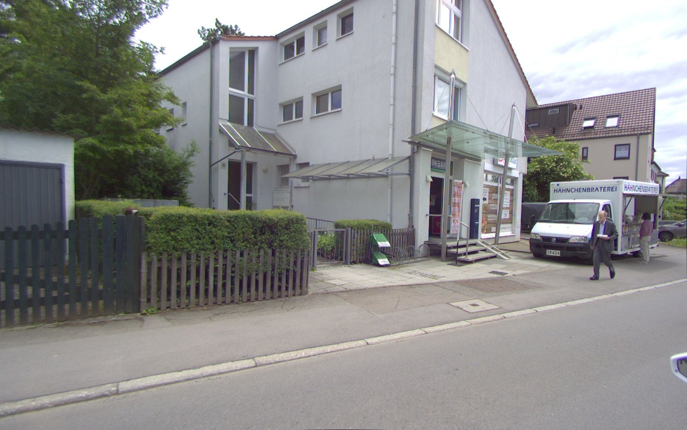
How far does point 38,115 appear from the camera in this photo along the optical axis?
1145 cm

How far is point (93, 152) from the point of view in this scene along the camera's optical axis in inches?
371

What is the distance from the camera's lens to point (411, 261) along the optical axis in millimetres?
10057

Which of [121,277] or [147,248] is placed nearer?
[121,277]

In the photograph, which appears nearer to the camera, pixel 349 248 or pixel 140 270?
pixel 140 270

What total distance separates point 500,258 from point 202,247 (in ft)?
30.2

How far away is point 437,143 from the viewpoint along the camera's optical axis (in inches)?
495

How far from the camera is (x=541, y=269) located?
31.2 feet

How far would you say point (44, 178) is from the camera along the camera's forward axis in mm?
7542

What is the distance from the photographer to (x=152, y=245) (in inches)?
198

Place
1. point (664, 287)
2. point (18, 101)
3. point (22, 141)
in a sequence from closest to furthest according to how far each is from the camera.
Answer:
point (22, 141)
point (664, 287)
point (18, 101)

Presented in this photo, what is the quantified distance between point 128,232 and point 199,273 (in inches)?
42.2

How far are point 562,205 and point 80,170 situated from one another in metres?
16.2

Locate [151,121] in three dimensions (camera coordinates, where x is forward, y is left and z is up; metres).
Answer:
(10.70, 5.92, 2.81)

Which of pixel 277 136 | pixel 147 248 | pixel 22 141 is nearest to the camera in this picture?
pixel 147 248

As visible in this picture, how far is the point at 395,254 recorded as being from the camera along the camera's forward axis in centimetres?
1048

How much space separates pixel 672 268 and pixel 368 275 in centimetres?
1013

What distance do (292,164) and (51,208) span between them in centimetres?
893

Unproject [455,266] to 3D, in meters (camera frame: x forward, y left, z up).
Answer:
(9.60, -2.98, -1.26)

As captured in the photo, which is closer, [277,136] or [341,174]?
[341,174]

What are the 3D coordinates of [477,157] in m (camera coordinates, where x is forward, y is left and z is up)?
(14.22, -5.30, 2.33)

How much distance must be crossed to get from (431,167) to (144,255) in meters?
9.71

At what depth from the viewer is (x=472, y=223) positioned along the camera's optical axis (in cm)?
1396
